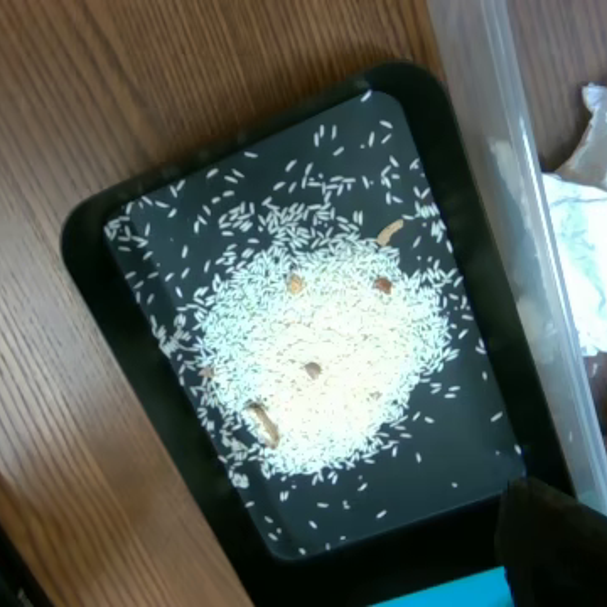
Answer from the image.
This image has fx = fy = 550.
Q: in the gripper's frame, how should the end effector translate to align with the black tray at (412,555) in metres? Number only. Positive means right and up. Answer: 0.105, -0.211
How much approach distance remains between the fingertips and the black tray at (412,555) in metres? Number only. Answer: 0.160
